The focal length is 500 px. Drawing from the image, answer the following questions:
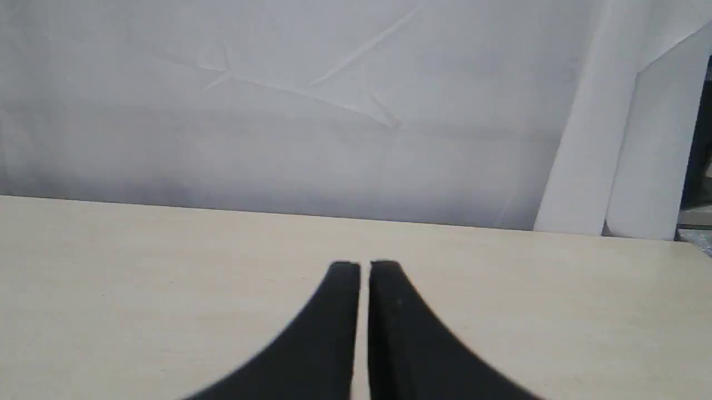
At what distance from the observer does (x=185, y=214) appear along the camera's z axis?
68.3 cm

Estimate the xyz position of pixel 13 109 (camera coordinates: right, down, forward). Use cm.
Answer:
(-48.6, -11.2, 70.8)

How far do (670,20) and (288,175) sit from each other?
55.1 cm

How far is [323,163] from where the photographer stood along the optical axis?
28.98 inches

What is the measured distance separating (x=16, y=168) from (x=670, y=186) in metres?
0.960

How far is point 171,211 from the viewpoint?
27.19 inches

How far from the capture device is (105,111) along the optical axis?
70.9cm

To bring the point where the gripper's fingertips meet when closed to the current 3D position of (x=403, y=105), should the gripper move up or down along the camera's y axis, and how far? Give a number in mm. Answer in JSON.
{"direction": "up", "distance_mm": 143}

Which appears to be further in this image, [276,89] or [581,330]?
[276,89]

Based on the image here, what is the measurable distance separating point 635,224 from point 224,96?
2.071 ft

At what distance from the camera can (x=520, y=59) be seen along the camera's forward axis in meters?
0.677

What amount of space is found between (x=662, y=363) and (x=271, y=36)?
0.580m

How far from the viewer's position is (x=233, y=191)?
0.751 meters

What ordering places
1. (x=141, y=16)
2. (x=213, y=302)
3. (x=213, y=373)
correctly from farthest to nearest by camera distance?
(x=141, y=16)
(x=213, y=302)
(x=213, y=373)

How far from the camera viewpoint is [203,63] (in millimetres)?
683

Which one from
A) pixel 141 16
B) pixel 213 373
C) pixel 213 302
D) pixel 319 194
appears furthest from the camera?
pixel 319 194

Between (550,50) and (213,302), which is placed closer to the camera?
(213,302)

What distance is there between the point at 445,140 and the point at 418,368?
66.8 centimetres

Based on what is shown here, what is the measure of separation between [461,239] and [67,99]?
58.4 centimetres

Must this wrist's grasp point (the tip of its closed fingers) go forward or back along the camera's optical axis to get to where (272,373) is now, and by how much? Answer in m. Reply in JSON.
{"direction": "back", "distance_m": 0.052}

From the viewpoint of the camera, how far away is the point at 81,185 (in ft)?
2.457

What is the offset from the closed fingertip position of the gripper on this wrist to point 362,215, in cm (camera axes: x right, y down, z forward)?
(0.6, 1.6, 64.4)

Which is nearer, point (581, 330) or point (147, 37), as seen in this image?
point (581, 330)

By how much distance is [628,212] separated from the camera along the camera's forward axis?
74.3cm

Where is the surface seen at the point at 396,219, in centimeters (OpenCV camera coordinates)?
(6.2, 4.8, 76.6)

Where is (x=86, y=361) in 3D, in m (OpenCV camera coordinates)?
(-0.220, 0.141, 0.406)

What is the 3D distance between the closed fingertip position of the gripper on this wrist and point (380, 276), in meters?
0.017
